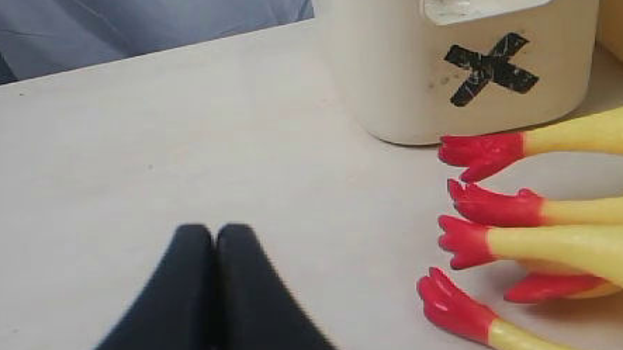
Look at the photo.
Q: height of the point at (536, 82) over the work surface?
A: The point at (536, 82) is 4.0 centimeters above the work surface.
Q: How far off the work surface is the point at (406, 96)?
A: Relative to the work surface, the height of the point at (406, 96) is 4.5 centimeters.
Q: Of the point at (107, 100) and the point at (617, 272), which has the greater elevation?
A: Of the point at (107, 100) and the point at (617, 272), the point at (617, 272) is higher.
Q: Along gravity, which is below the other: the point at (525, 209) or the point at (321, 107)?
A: Of the point at (525, 209) and the point at (321, 107), the point at (321, 107) is lower.
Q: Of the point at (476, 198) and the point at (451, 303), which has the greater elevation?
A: The one that's higher is the point at (476, 198).
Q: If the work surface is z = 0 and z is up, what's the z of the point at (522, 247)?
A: Relative to the work surface, the height of the point at (522, 247) is 5.8 centimeters.
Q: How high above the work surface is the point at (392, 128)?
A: The point at (392, 128) is 1.8 centimeters above the work surface.
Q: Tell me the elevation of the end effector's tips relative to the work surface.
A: The fingertips are 19.7 centimeters off the work surface.
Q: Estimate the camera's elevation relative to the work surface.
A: The lens's height over the work surface is 28.0 centimeters.
